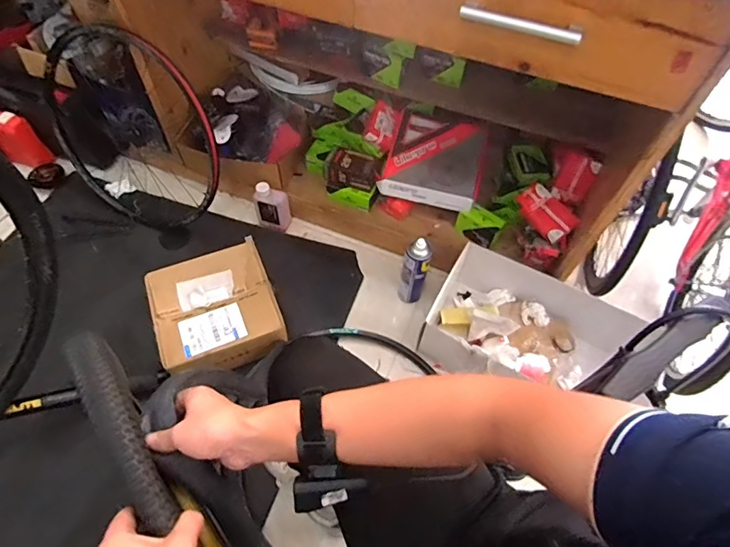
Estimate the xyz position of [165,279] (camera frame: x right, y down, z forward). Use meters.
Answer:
(-0.499, 0.015, 1.142)

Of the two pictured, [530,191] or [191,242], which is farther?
[191,242]

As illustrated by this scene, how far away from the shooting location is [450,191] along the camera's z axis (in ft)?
3.984

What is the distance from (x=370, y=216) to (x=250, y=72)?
0.593 metres

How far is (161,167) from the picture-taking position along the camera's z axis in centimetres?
131.4

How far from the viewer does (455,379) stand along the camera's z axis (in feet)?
1.297

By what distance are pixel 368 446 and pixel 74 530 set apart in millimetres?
1122

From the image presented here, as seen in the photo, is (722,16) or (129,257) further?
(129,257)

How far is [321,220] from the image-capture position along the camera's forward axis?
135.3 cm

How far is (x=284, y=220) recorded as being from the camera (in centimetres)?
136.7

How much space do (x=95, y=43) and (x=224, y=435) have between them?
1.349 m

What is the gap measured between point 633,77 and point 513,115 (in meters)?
0.435

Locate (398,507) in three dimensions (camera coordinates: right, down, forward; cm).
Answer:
(3.8, 26.7, 52.2)

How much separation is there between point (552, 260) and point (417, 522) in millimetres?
838

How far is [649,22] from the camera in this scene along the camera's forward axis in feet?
2.102

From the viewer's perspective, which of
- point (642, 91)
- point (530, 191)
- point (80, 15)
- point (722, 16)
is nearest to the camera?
point (722, 16)

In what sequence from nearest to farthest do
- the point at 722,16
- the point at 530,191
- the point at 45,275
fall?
1. the point at 722,16
2. the point at 45,275
3. the point at 530,191

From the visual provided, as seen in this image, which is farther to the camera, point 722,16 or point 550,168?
point 550,168

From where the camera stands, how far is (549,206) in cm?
109.9

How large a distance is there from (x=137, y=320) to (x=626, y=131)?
131.0cm

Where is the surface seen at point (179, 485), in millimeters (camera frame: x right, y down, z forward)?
(-193, 220, 473)

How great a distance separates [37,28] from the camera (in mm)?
1281

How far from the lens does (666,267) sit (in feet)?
4.584
